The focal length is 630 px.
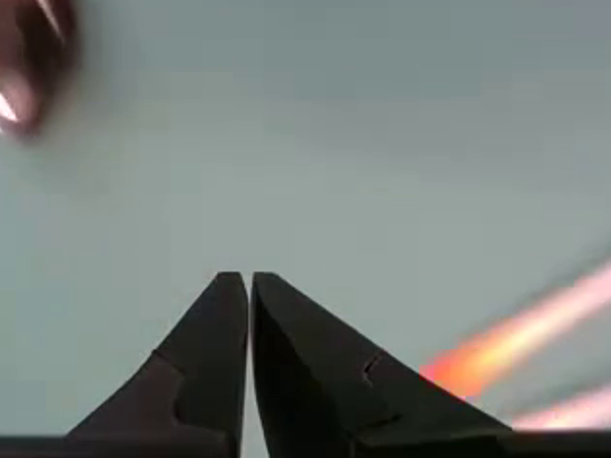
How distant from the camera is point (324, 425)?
71mm

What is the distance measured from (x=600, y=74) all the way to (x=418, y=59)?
4.2cm

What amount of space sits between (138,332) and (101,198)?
5.3cm

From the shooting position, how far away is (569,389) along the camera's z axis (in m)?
0.208

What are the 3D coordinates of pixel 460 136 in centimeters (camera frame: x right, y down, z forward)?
(4.0, -2.4, 17.4)

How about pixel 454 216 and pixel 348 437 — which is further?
pixel 454 216

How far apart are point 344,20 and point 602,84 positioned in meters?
0.064

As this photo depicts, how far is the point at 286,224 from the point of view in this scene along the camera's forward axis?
0.630 feet

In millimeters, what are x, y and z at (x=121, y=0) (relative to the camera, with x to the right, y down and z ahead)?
(-50, -62, 164)

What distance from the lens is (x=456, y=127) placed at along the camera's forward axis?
0.567ft

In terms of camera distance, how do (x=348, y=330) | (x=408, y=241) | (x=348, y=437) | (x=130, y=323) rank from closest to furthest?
(x=348, y=437), (x=348, y=330), (x=408, y=241), (x=130, y=323)

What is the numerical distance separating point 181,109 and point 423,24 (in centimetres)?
6.9

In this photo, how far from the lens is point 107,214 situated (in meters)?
0.198

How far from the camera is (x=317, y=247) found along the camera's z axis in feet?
0.640

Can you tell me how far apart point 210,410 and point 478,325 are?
15.1 cm

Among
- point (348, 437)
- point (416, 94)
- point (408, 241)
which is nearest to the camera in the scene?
point (348, 437)

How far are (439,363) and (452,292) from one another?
1.06 inches

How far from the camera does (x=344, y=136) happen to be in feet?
0.581

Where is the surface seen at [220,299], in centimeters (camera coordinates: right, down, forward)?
(-1.3, 1.0, 9.2)

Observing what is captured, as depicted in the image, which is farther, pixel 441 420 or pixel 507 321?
pixel 507 321

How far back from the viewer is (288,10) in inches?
6.37

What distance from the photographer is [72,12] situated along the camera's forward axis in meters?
0.166
